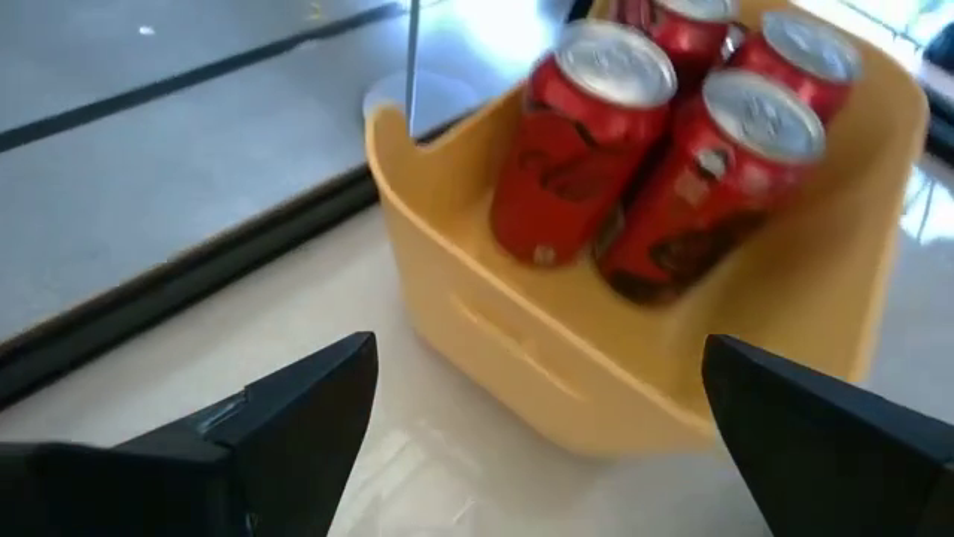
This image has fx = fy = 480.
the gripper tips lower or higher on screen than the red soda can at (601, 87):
lower
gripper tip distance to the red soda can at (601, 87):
13.2 cm
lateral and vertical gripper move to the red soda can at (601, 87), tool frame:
right by 3.8 cm, up by 6.0 cm
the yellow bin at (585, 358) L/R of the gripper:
right
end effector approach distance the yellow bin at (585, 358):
2.8 cm
